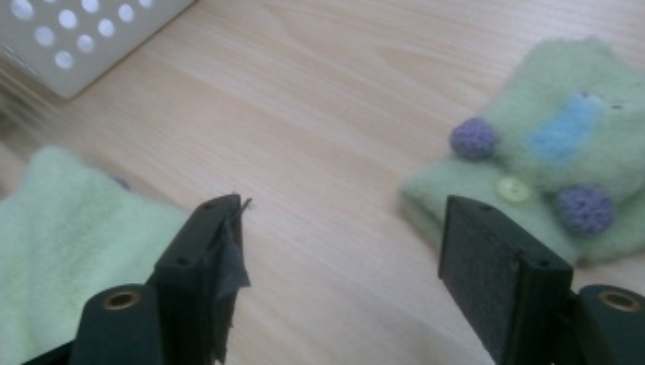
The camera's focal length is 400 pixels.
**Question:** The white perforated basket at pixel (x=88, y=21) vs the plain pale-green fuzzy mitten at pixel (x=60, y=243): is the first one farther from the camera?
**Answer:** Yep

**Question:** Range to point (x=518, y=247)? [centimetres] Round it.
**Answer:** ~7 cm

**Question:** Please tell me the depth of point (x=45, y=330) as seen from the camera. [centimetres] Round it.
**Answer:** ~12 cm

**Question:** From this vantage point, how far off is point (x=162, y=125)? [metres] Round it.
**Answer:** ~0.21 m

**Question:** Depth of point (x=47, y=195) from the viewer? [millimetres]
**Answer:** ~162 mm

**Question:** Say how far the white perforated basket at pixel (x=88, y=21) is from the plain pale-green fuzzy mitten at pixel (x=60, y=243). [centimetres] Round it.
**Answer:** ~13 cm

